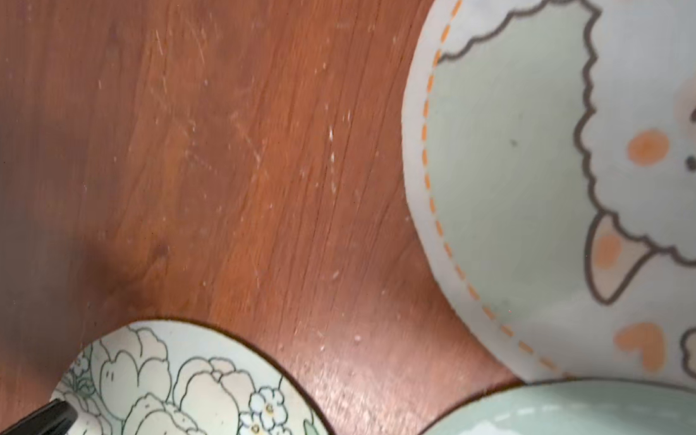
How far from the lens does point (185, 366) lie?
18.4 cm

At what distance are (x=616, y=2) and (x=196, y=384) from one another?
0.659ft

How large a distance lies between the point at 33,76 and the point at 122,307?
0.370 feet

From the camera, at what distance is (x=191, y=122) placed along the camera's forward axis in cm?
18.2

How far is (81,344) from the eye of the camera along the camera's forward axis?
205 millimetres

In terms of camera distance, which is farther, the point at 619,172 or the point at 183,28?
the point at 183,28

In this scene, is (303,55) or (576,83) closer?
(576,83)

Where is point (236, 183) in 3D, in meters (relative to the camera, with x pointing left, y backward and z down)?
(0.046, -0.175, -0.012)

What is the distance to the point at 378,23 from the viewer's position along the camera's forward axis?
0.15 m

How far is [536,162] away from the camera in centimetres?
13.7

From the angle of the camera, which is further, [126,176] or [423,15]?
[126,176]

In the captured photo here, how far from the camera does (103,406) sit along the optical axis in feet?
0.66

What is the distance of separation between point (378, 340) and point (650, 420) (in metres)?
0.09

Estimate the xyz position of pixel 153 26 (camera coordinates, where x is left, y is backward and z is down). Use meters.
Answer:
(0.082, -0.187, -0.075)

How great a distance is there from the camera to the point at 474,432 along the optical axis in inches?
5.62

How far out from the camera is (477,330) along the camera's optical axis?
0.472 feet

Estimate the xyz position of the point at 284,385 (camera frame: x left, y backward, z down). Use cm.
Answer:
(2.6, -16.9, 6.4)

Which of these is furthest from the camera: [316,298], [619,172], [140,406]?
[140,406]

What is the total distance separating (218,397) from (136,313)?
53 millimetres

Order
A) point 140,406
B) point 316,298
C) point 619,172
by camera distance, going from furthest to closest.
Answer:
point 140,406 > point 316,298 > point 619,172

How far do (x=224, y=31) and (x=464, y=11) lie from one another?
0.09m

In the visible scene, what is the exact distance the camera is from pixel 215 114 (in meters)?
0.18

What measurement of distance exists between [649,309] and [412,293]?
0.241 ft
